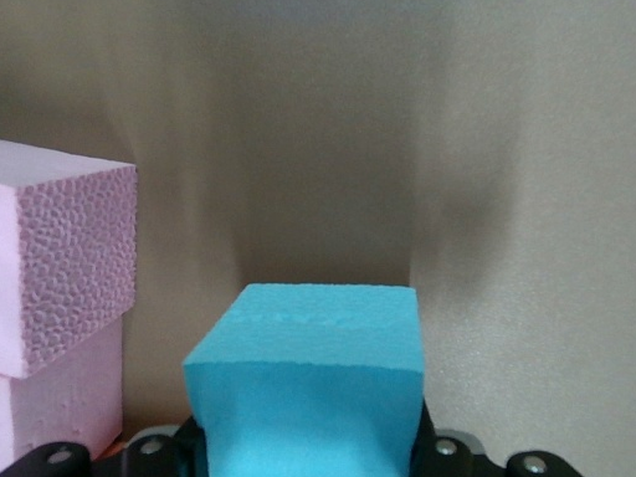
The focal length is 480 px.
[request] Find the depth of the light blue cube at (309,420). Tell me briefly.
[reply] Roughly 116 millimeters.
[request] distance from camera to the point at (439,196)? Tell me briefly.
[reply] 168 millimeters from the camera.
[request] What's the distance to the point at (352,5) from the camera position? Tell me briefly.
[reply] Roughly 159 millimeters.
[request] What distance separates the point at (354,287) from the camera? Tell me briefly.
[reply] 158 millimeters from the camera.
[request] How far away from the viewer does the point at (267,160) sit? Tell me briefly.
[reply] 178 millimeters, roughly.
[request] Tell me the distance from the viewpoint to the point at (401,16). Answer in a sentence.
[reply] It's roughly 157 millimeters from the lens.
